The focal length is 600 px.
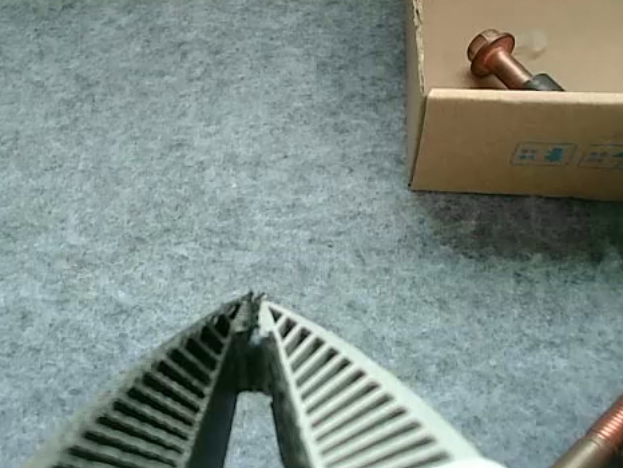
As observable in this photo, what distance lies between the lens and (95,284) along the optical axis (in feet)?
0.71

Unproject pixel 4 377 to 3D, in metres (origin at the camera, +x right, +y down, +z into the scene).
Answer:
(-0.103, 0.048, 0.200)

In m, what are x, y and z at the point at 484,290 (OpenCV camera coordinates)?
(0.059, 0.019, 0.209)

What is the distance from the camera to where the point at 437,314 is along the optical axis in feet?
0.67

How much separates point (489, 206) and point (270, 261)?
84 mm

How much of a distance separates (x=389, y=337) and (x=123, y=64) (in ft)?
0.58

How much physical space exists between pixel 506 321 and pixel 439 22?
14.8 centimetres

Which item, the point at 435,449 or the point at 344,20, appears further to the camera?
the point at 344,20

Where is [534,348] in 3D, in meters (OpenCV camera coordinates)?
(0.071, 0.037, 0.198)

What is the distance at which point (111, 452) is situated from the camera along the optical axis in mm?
85

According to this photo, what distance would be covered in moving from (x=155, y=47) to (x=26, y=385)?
0.16 m

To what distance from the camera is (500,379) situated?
19.4 centimetres

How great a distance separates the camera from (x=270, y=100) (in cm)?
26.1

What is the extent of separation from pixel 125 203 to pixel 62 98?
0.07 m

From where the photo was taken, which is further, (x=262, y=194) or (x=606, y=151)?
(x=262, y=194)

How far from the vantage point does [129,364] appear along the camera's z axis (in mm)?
200

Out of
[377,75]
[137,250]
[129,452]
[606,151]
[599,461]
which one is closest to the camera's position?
[129,452]

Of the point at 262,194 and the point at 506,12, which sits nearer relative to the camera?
the point at 262,194

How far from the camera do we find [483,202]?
0.23 meters

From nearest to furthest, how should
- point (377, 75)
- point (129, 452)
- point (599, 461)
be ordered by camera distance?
point (129, 452) < point (599, 461) < point (377, 75)

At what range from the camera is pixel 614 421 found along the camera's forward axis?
17.7cm

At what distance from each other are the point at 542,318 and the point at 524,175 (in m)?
0.05

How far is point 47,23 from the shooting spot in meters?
0.29
